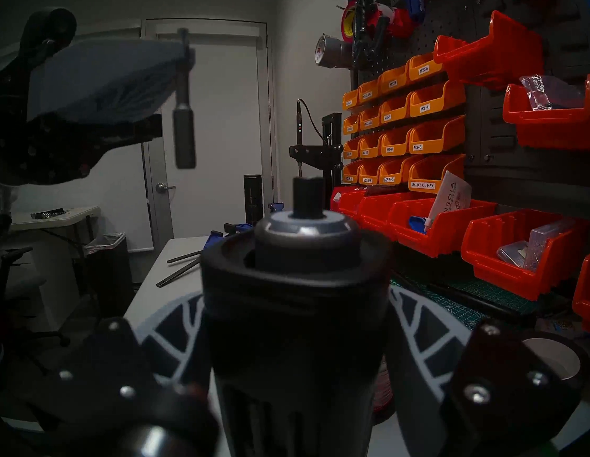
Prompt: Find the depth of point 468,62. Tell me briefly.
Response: Along the camera's viewing axis, point 468,62 is 0.281 m out.

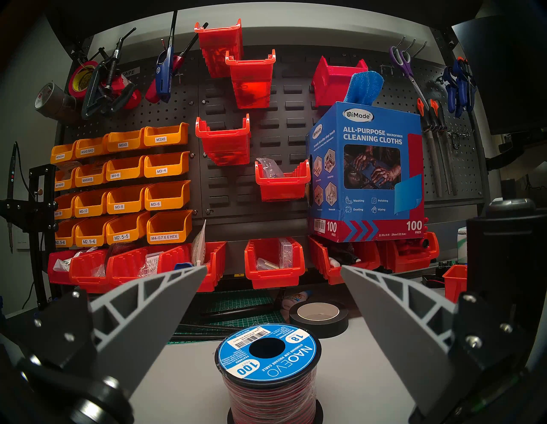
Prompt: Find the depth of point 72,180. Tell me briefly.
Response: Along the camera's viewing axis, point 72,180 is 0.442 m out.

